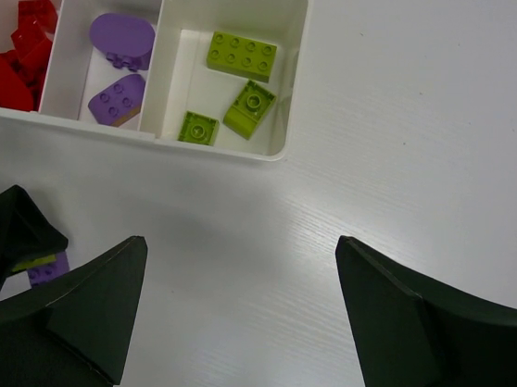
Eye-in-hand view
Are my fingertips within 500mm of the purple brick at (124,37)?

Yes

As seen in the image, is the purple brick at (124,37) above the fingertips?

Yes.

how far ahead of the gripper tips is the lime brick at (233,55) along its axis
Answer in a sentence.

It's 246mm.

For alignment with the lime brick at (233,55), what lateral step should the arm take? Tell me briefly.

Probably 8mm left.

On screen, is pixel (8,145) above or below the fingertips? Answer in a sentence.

Pixel (8,145) appears above the fingertips in the camera image.

